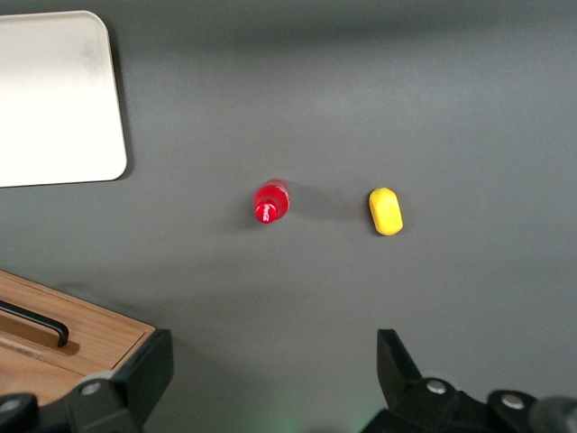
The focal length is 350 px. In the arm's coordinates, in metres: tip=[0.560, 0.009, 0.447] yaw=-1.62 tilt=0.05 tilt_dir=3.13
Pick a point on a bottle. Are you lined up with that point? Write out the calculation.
Bottle: pixel (271, 200)
Spot straight below the gripper: (286, 206)
Error right in the image: about -0.021 m
Error up in the image: about 0.014 m
Image right, in the arm's axes = (cos(yaw), sin(yaw)) = (cos(-1.62), sin(-1.62)) = (-0.049, -0.999)
Image up, in the arm's axes = (-sin(yaw), cos(yaw)) = (0.999, -0.049)
Move = error right * image right + error up * image up = -0.021 * (-0.049, -0.999) + 0.014 * (0.999, -0.049) = (0.015, 0.020) m
Target = tip + move = (0.560, 0.009) + (0.015, 0.020) = (0.575, 0.029) m
Distance to move = sqrt(0.015^2 + 0.020^2) = 0.025 m
Lined up (within 0.02 m)? 0.025 >= 0.02, so no
